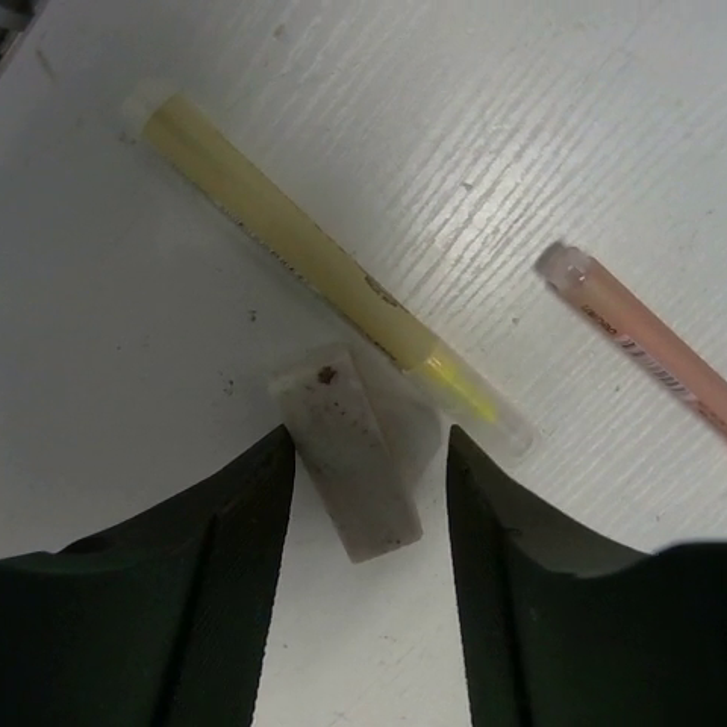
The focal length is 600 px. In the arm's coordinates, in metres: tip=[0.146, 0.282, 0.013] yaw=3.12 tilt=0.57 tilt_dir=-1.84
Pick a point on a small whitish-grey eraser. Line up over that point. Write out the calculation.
Small whitish-grey eraser: pixel (323, 400)
Where the gripper would land: (367, 438)
Offset right in the picture: about -0.011 m
Offset up in the picture: about 0.013 m
Picture right, in the arm's axes = (cos(yaw), sin(yaw)) = (cos(3.12), sin(3.12)) = (-1.000, 0.022)
Picture up, in the arm's axes = (-sin(yaw), cos(yaw)) = (-0.022, -1.000)
Move = offset right * picture right + offset up * picture up = -0.011 * (-1.000, 0.022) + 0.013 * (-0.022, -1.000) = (0.011, -0.013) m
New position = tip + move = (0.146, 0.282) + (0.011, -0.013) = (0.157, 0.269) m
Length of the move = sqrt(0.011^2 + (-0.013)^2) = 0.017 m
Already lined up (within 0.02 m)? 0.017 < 0.02, so yes
